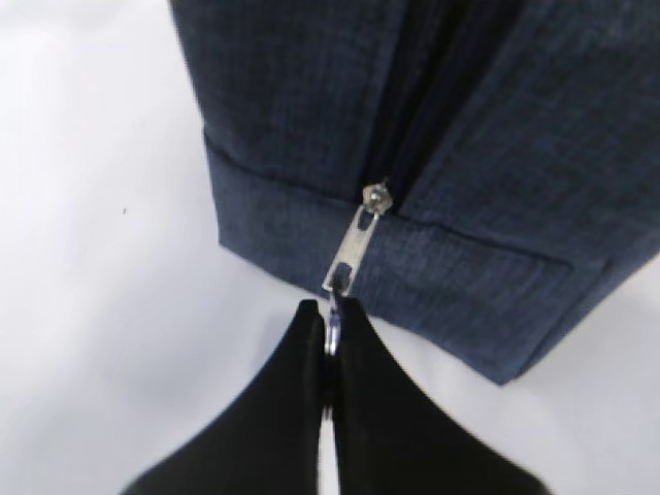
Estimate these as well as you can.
How far back from the lens is pixel (x=480, y=244) (centimeters)? No need to be exact. Return JSON. Answer: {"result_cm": 11}
Distance of pixel (x=378, y=61) relative to pixel (x=145, y=44) (centimeters)? No need to be exact. Return JSON. Answer: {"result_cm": 23}
How much distance separates the camera from pixel (x=106, y=381) (centimeters)? No need to be exact. Return JSON. Answer: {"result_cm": 19}
Who's closer to the camera, pixel (x=149, y=413) or pixel (x=628, y=97)? Return JSON. Answer: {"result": "pixel (x=628, y=97)"}
I want to know how far pixel (x=145, y=44) is from the camera. Measure in centimeters. No need to be exact. Return JSON. Answer: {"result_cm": 27}
Please report the distance between the lens and pixel (x=609, y=389). Measure in centimeters. No need to be exact. Return JSON. Answer: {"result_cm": 18}
Can you estimate how far pixel (x=106, y=381) is from pixel (x=149, y=413) (centimeters)? No need to be exact. Return JSON. Answer: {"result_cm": 2}
Work out how far pixel (x=378, y=61) is from the camera's viewpoint. Measure in centimeters. No need to be exact. Return JSON. Answer: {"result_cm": 8}
